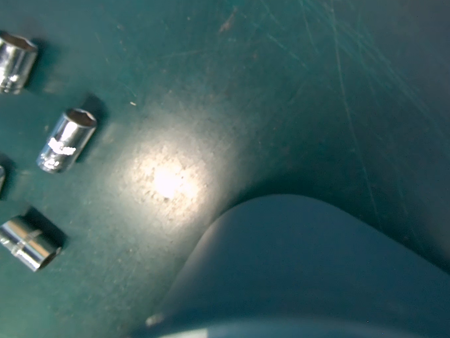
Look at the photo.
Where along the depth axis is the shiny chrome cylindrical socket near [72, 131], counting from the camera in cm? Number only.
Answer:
9.1
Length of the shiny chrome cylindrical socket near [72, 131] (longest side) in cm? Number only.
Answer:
3.2
